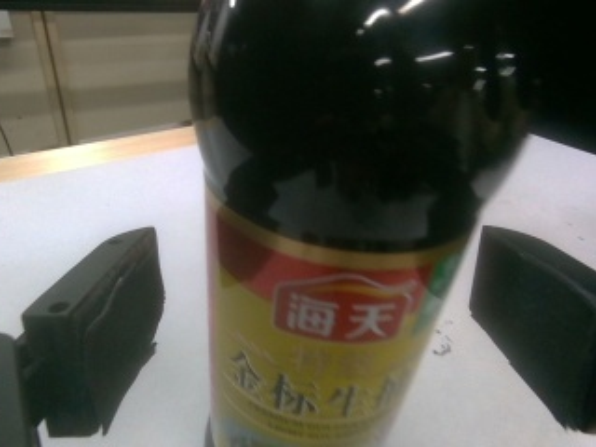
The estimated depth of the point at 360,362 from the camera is 85 millimetres.
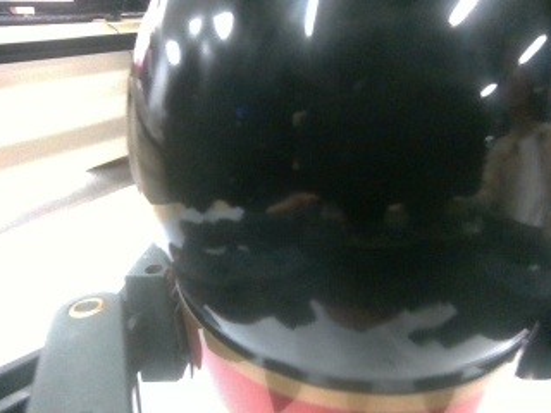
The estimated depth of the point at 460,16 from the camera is 41 millimetres.
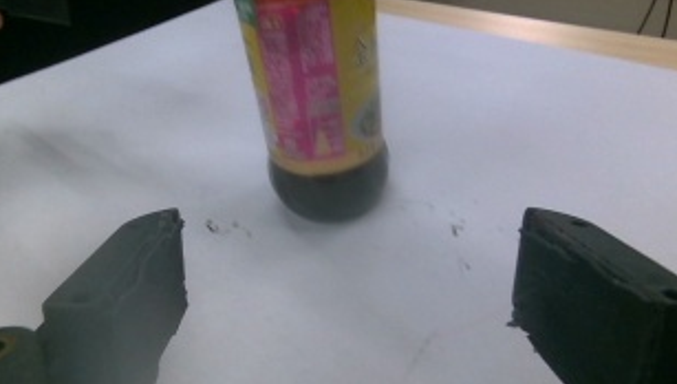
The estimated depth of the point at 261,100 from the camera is 223 millimetres.
